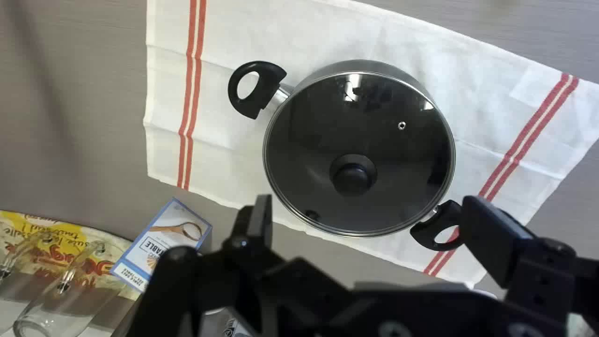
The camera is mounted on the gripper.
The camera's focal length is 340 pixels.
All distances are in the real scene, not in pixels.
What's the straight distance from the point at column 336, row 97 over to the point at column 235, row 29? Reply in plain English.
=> distance from the point at column 336, row 97 to the point at column 235, row 29 is roughly 209 millimetres
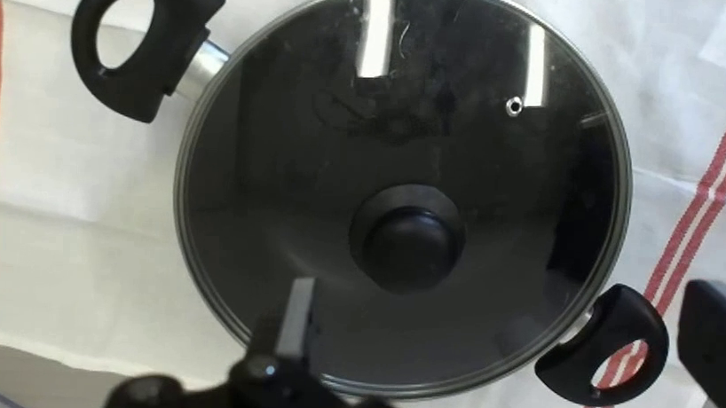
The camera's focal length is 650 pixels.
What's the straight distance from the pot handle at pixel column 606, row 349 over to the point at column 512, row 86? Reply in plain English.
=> distance from the pot handle at pixel column 606, row 349 to the point at column 512, row 86 is roughly 182 millimetres
